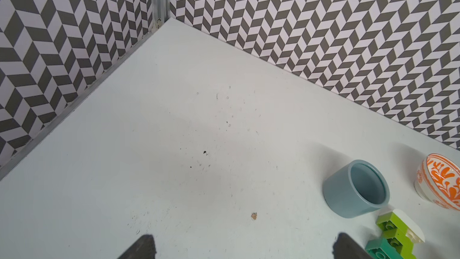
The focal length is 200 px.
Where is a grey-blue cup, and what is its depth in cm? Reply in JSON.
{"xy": [348, 198], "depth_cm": 32.5}
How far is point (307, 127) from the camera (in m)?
0.468
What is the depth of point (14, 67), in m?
0.264
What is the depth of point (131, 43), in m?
0.487
